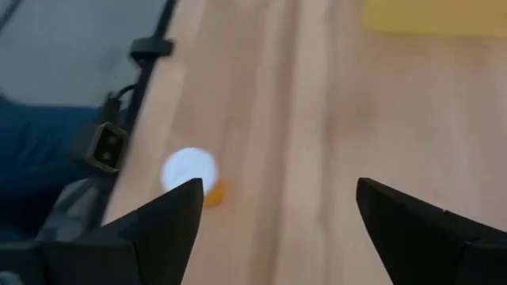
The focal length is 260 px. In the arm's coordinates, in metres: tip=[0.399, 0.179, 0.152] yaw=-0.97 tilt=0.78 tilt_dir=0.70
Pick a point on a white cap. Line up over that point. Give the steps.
White cap: at (188, 165)
Going straight down, the gripper lands at: (282, 225)
Gap right in the image ≈ -0.075 m
Gap up in the image ≈ 0.042 m
Image right, in the arm's axes = (cos(yaw), sin(yaw)) = (cos(-0.97), sin(-0.97)) = (0.565, -0.825)
Image up, in the arm's axes = (-sin(yaw), cos(yaw)) = (0.825, 0.565)
Move = gap right × image right + gap up × image up = -0.075 × (0.565, -0.825) + 0.042 × (0.825, 0.565) = (-0.008, 0.086) m
Target = tip + move = (0.399, 0.179) + (-0.008, 0.086) = (0.391, 0.265) m
Length of the move = √((-0.008)² + 0.086²) = 0.086 m
Lined up to begin with (within 0.02 m)? 0.086 ≥ 0.02, so no
